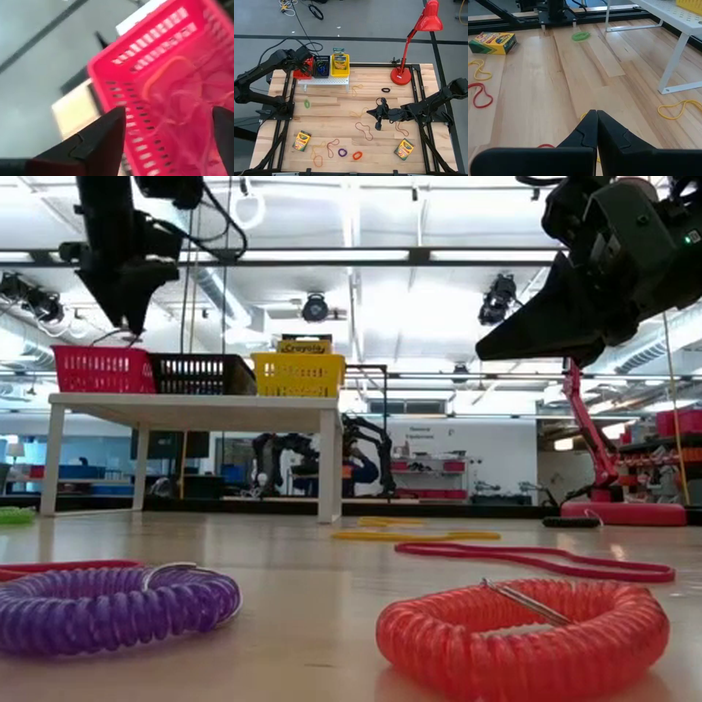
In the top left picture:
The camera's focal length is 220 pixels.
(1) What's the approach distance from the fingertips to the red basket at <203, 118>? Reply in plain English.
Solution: 3.1 inches more.
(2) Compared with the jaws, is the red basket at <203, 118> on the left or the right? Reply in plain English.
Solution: It's right for the red basket at <203, 118>.
